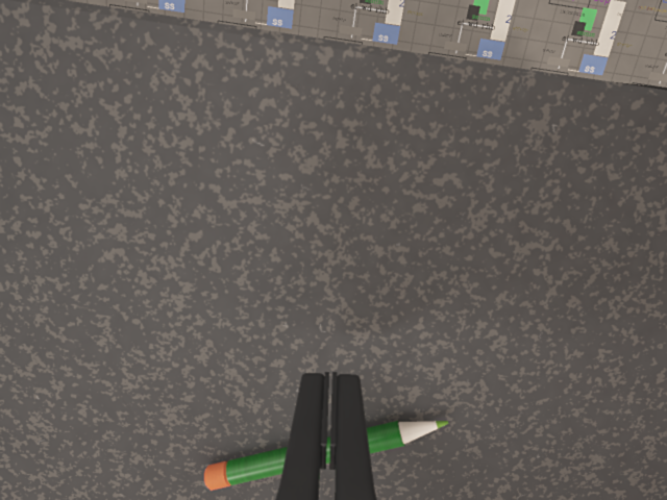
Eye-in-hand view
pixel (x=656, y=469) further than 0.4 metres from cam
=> No
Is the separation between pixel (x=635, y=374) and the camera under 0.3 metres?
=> Yes
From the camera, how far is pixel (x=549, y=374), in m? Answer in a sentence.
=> The camera is 0.164 metres from pixel (x=549, y=374).
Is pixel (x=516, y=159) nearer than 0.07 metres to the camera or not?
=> No
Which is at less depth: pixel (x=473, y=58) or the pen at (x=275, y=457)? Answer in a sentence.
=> It looks like the pen at (x=275, y=457) is nearer.
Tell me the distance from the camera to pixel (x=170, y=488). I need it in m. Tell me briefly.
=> Around 0.186 metres.
